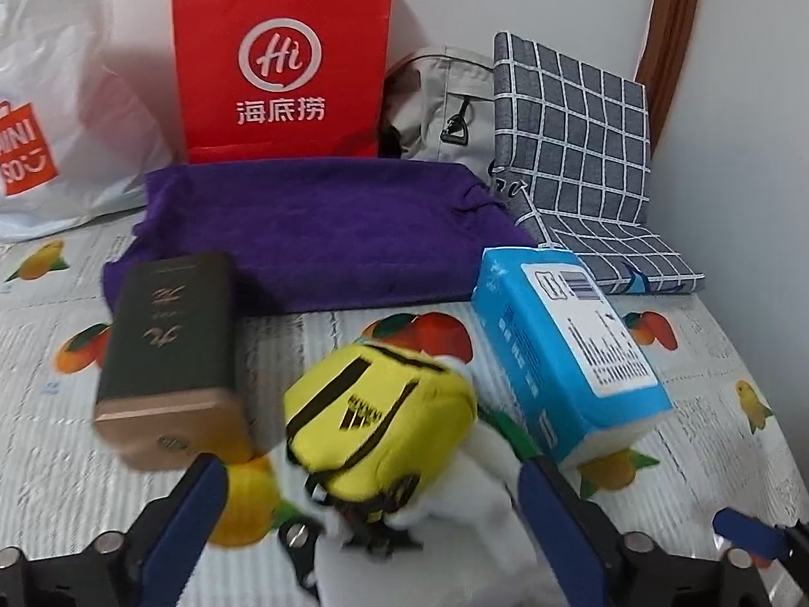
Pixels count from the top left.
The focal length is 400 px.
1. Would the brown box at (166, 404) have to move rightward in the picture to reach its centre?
yes
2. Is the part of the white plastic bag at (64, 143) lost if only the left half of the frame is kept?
no
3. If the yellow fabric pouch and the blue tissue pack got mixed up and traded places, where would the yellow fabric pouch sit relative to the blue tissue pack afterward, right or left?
right
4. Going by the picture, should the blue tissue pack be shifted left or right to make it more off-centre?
right
